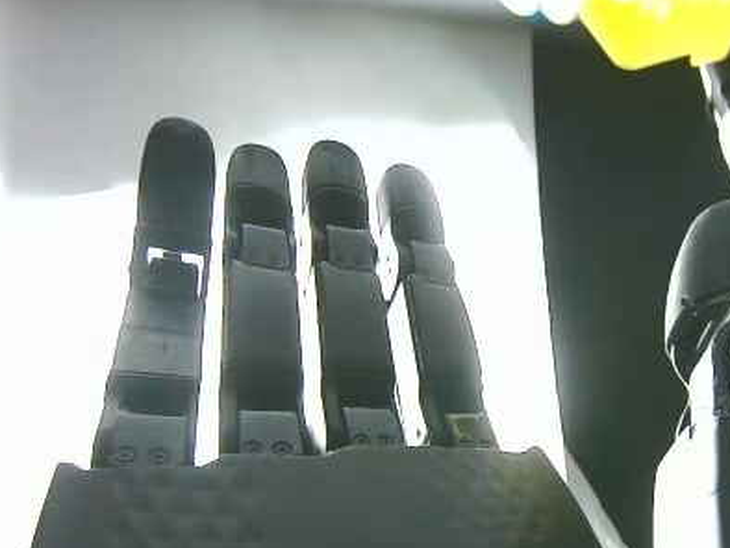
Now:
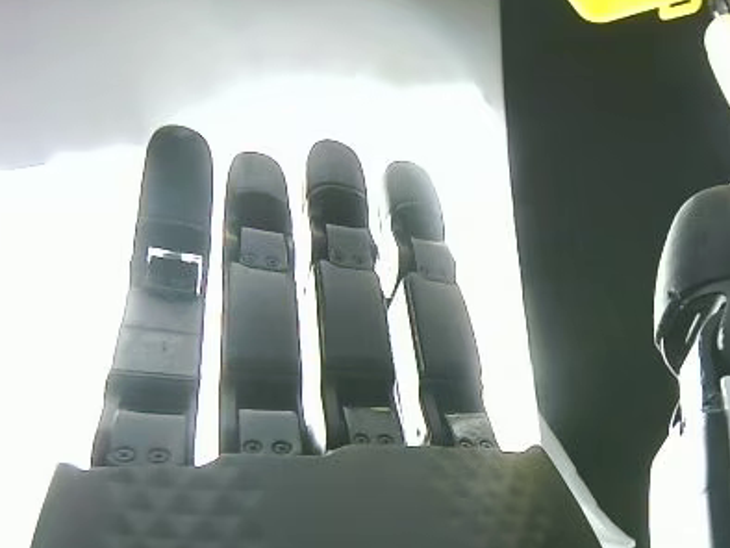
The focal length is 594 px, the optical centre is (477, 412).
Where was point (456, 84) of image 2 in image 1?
[491, 123]
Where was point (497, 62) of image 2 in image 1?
[529, 106]
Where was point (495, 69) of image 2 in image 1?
[527, 113]
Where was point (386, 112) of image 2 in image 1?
[424, 149]
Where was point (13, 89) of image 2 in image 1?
[77, 121]
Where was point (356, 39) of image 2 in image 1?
[397, 80]
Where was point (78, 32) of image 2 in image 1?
[139, 69]
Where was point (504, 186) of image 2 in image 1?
[535, 221]
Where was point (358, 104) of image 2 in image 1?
[398, 141]
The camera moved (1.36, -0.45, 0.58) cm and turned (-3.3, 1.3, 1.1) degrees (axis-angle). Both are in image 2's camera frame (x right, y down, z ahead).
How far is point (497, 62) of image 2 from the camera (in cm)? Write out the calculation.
Match in image 1: (529, 106)
Lens distortion: too large to triangulate
Depth by eye ≈ 56.9 cm
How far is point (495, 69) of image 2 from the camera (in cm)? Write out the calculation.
Match in image 1: (527, 113)
Lens distortion: small
Without the rotation = (527, 113) rotated by (3.3, -1.3, -1.1) degrees = (509, 68)
Disparity in x = 509 - 495 = 14 px
Pixels from centre = 509 - 477 = 32 px
Depth = (focal length · move right - pixels from centre · move ahead) / disparity = (594 · 1.36 - 32 · 0.58) / 14 = (807.84 - 18.56) / 14 = 789.28 / 14 = 56.4 cm
